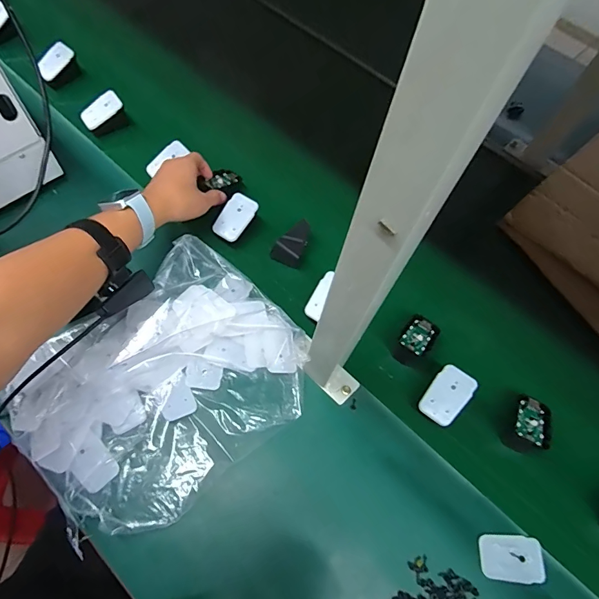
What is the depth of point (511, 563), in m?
0.427
